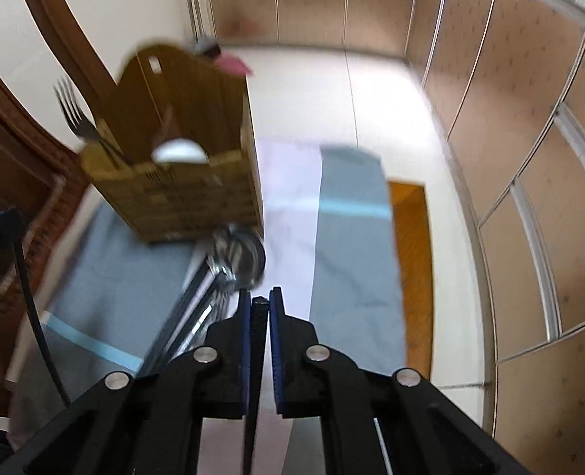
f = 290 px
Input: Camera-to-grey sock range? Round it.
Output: not in the image
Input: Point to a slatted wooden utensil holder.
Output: (180, 195)
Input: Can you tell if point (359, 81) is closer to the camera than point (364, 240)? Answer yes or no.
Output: no
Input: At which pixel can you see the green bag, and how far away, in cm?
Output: no green bag in view
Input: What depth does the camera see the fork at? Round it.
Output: roughly 18cm
